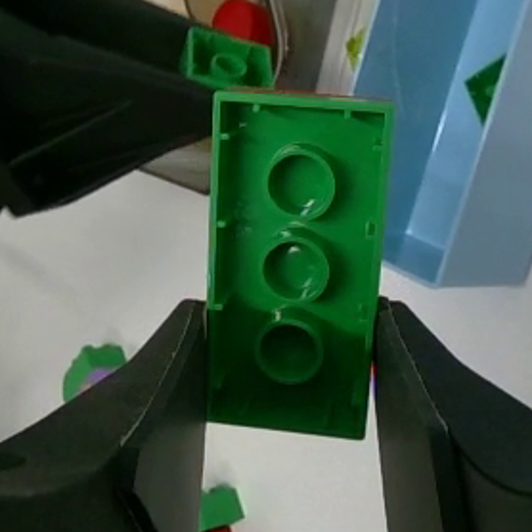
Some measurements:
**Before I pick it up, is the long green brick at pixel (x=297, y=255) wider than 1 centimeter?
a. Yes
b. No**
a

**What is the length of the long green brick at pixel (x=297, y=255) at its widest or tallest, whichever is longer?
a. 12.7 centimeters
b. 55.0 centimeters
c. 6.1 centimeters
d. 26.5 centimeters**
c

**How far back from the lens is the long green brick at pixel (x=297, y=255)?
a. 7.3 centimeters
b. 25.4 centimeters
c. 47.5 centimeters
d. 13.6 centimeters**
d

